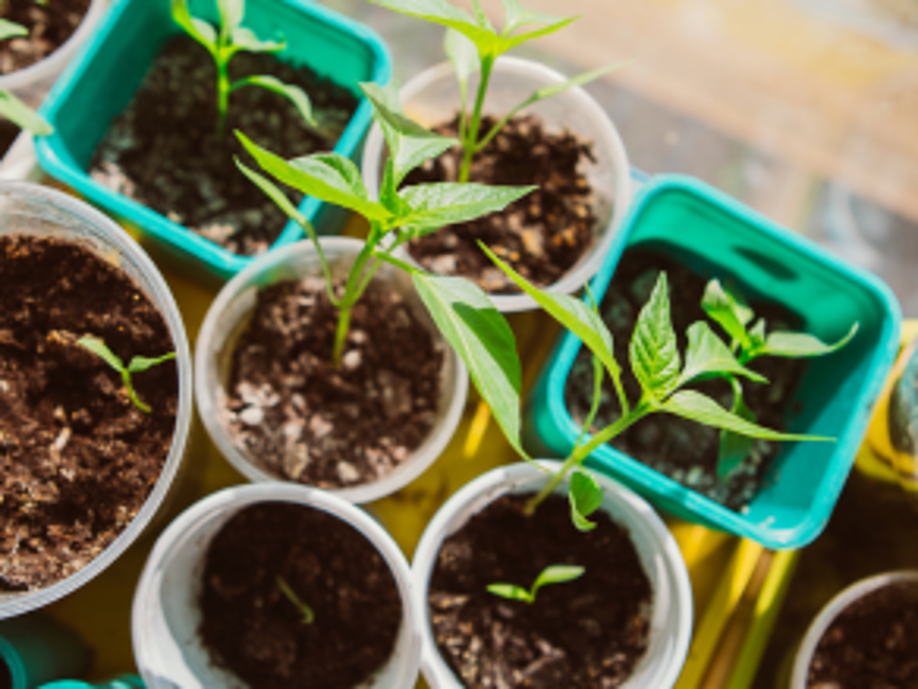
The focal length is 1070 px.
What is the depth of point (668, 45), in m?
0.34
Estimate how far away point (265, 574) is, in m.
0.25
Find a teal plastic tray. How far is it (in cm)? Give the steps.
Position in the image: (815, 397)
Edges: (702, 184), (803, 545)
Span in pixels = √((803 − 702)² + (545 − 184)²) = 375 px
Physical span ≈ 9.0 cm
Depth = focal length × physical span ÷ span in pixels = 1070 × 9.0 ÷ 375 = 25.7 cm
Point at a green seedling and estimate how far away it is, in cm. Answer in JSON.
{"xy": [485, 55], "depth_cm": 22.2}
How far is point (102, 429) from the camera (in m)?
0.23
